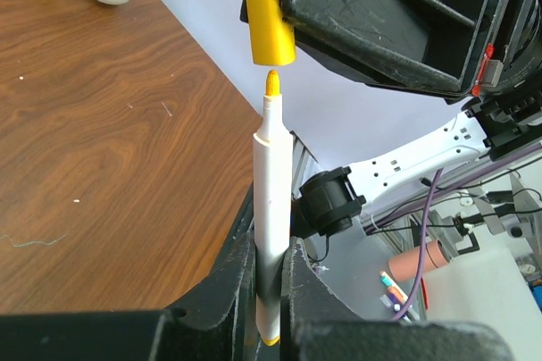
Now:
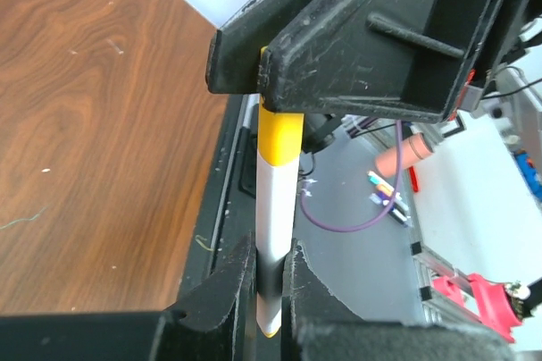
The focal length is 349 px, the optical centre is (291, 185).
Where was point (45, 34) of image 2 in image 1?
[112, 88]
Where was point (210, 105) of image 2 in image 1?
[238, 176]
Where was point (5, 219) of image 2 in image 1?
[25, 238]
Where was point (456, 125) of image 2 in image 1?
[471, 244]
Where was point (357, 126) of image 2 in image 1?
[374, 224]
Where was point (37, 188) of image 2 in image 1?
[63, 215]
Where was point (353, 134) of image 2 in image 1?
[369, 231]
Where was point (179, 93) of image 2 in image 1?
[214, 159]
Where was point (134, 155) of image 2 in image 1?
[160, 205]
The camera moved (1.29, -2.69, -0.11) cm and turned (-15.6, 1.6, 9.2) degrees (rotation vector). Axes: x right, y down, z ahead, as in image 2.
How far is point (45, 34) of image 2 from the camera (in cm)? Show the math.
Same point in image 1: (112, 88)
Lens distortion: small
Corrected for the turn = (112, 88) rotated by (15.6, -1.6, -9.2) degrees = (55, 9)
Disparity in y = 9 - 34 = -25 px
Pixels from centre = 9 - 185 = -176 px
Depth = (focal length · move down - pixels from centre · move ahead) / disparity = (349 · (-2.69) - (-176) · (-0.11)) / (-25) = (-938.81 - 19.36) / (-25) = -958.17 / (-25) = 38.3 cm
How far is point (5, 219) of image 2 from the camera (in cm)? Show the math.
Same point in image 1: (25, 238)
Lens distortion: small
Corrected for the turn = (25, 238) rotated by (15.6, -1.6, -9.2) degrees = (19, 186)
Disparity in y = 186 - 219 = -33 px
Pixels from centre = 186 - 185 = 1 px
Depth = (focal length · move down - pixels from centre · move ahead) / disparity = (349 · (-2.69) - 1 · (-0.11)) / (-33) = (-938.81 - (-0.11)) / (-33) = -938.7 / (-33) = 28.4 cm
